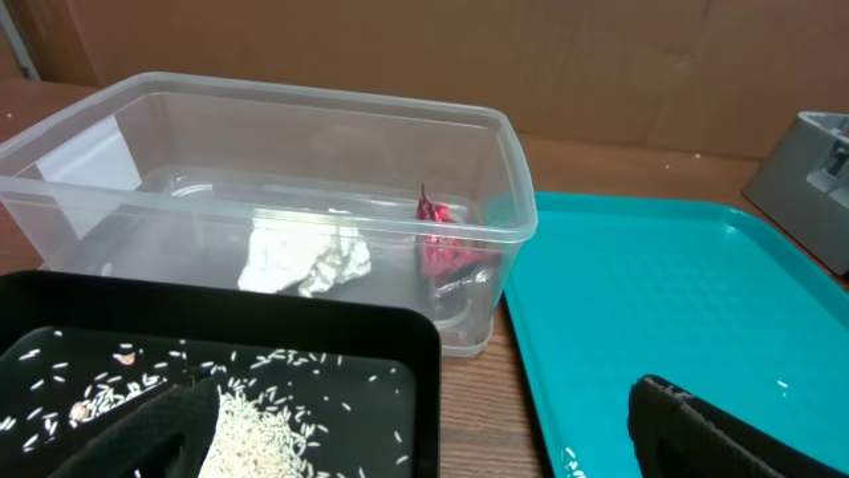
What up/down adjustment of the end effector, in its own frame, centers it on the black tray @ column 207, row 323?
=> It's 9.3cm down in the gripper's frame.
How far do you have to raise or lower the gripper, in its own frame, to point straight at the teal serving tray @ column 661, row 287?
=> Shift 12.7cm down.
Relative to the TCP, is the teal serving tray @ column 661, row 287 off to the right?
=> Yep.
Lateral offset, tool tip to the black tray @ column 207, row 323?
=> Looks like 13.7cm left.
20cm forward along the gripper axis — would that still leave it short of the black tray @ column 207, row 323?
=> Nope.
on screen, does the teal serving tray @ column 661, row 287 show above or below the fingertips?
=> The teal serving tray @ column 661, row 287 appears above the fingertips in the 2D image.
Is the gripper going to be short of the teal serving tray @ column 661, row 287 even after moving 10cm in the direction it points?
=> Yep.
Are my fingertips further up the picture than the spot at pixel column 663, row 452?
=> Yep.
